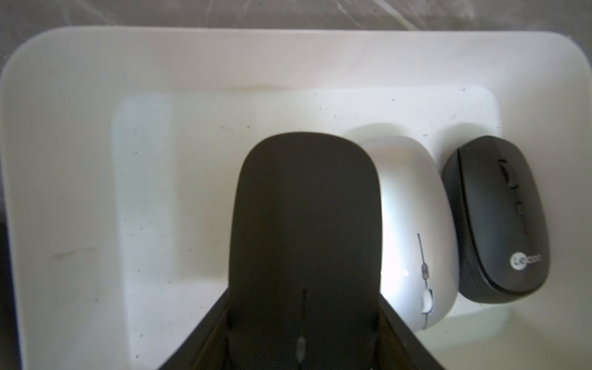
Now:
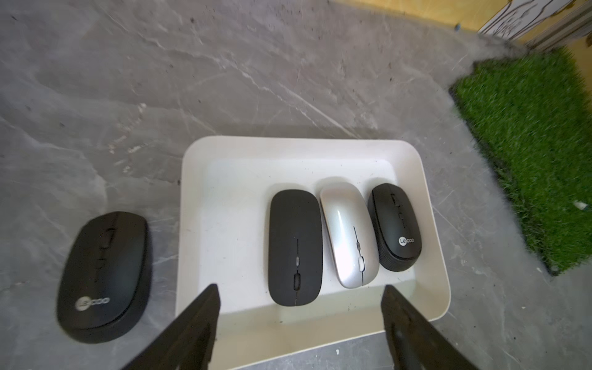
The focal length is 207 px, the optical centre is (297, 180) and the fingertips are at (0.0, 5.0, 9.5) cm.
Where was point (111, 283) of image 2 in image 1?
out of view
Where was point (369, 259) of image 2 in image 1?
[442, 289]
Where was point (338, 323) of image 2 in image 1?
out of view
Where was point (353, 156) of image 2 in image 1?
[420, 80]
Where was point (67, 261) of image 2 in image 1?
out of view
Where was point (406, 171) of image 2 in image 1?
[536, 108]
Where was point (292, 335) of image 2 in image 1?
out of view
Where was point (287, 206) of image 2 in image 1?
[283, 174]
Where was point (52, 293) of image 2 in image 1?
out of view
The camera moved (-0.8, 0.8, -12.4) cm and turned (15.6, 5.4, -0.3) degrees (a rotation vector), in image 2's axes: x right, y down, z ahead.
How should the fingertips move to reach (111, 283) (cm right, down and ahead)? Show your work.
Same point in image 1: out of view, so can't triangulate
Depth by eye ≈ 16.6 cm
Right of the camera ≈ -14.9 cm
Down from the camera ≈ 7.8 cm
Offset = (right, down, depth) − fingertips = (-14.9, 7.8, 16.6) − (0.0, 5.0, 9.5) = (-14.9, 2.8, 7.1) cm
Is that point where the fingertips would close? no
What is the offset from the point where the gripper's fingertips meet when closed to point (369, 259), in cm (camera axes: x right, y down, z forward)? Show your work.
Same point in image 1: (442, 289)
Lens distortion: small
Corrected for the turn = (442, 289) rotated by (-15.6, -5.4, 0.3) degrees = (440, 365)
Shift in y = 365 − 259 = 106 px
Pixels from centre = 365 − 180 = 185 px
Depth = (focal length × move down − pixels from centre × move ahead) ÷ shift = (207 × 0.8 − 185 × (-12.4)) ÷ 106 = (165.6 − (-2294)) ÷ 106 = 2459.6 ÷ 106 = 23.2 cm
Right of the camera ≈ 8.2 cm
Down from the camera ≈ 8.4 cm
Offset = (right, down, depth) − fingertips = (8.2, 8.4, 23.2) − (0.0, 5.0, 9.5) = (8.2, 3.4, 13.7) cm
Is that point where the fingertips would close? no
